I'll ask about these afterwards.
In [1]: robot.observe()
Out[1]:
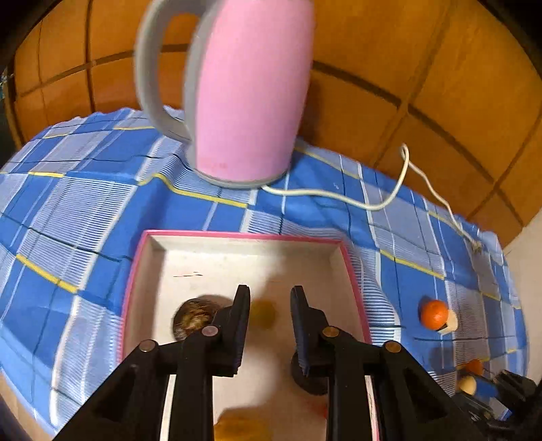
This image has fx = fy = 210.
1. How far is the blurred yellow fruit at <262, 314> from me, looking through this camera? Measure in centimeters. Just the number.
16.7
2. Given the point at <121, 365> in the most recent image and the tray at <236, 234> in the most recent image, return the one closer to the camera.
point at <121, 365> in the most recent image
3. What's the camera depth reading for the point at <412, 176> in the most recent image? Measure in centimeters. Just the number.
36.9
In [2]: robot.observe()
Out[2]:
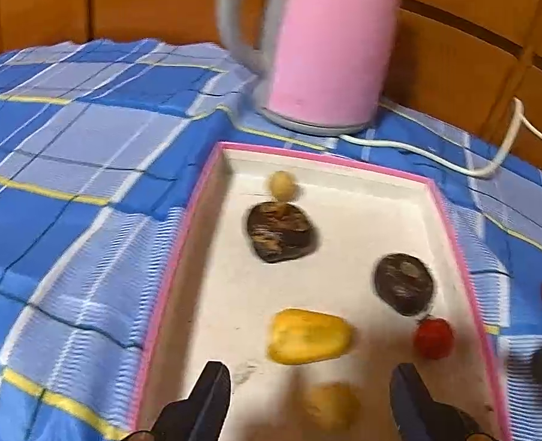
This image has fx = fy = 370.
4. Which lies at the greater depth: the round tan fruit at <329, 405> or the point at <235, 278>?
point at <235, 278>
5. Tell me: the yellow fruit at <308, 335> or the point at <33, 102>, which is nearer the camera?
yellow fruit at <308, 335>
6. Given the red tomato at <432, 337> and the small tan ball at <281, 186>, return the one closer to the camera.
red tomato
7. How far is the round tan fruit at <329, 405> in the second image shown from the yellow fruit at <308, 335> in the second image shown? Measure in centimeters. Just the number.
3.7
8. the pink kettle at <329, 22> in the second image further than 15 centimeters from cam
Yes.
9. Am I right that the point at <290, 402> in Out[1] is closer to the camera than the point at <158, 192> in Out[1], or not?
Yes.
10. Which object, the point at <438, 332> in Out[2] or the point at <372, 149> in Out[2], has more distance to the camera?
point at <372, 149> in Out[2]
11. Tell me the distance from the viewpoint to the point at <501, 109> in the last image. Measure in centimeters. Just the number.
46.2
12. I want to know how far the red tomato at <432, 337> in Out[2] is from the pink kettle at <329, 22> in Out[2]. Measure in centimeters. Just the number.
28.4
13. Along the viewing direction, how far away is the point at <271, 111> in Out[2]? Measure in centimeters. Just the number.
38.8
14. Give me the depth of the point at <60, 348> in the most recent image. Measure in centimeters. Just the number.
18.0
